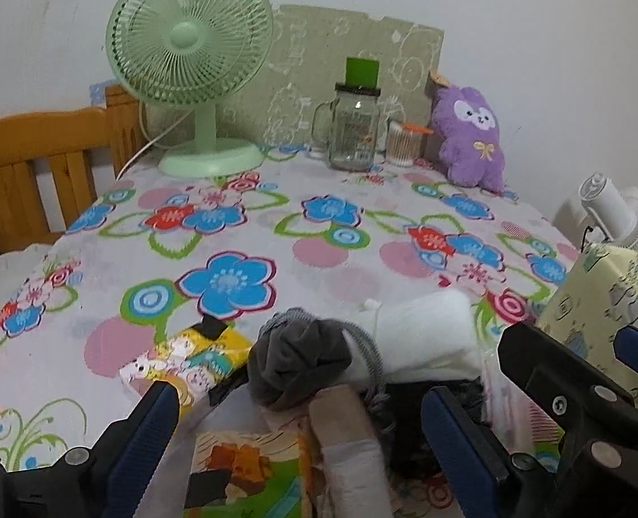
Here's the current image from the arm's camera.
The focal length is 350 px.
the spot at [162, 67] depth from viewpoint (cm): 35.7
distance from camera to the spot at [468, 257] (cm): 36.3
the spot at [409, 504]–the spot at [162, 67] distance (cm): 48.8
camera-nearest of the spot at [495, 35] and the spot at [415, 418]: spot at [415, 418]
